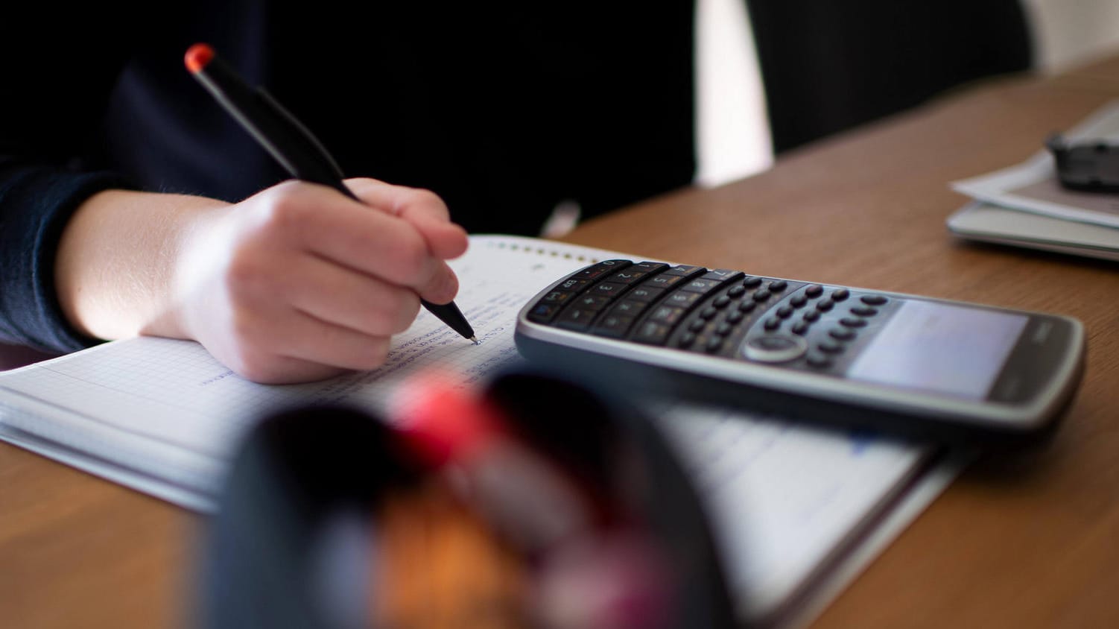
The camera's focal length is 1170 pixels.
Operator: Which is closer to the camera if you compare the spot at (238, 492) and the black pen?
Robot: spot at (238, 492)
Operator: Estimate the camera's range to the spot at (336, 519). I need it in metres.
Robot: 0.242
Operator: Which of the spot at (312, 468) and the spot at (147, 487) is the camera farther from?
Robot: spot at (147, 487)
